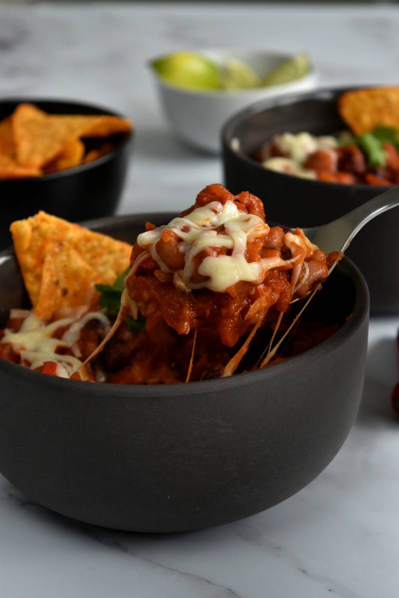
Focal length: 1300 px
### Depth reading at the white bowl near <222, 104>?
790 mm

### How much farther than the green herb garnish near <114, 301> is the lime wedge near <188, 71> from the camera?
322 mm

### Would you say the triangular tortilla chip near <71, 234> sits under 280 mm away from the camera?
nope

